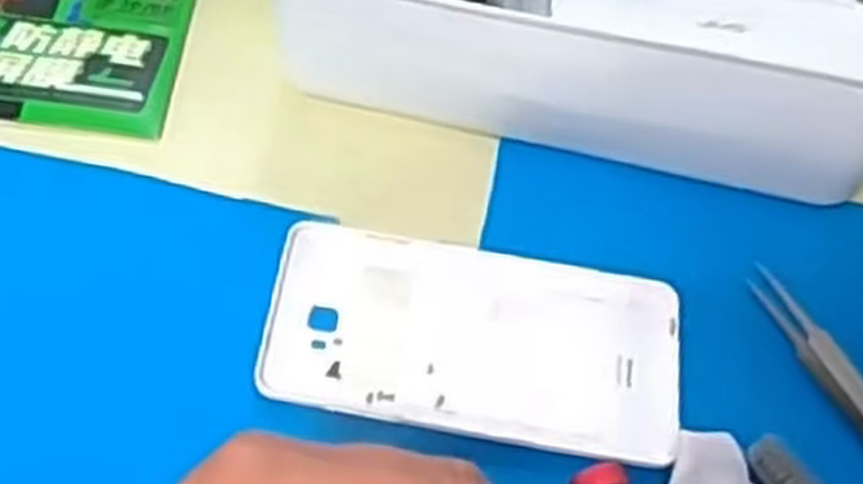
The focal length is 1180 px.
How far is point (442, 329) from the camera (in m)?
0.405
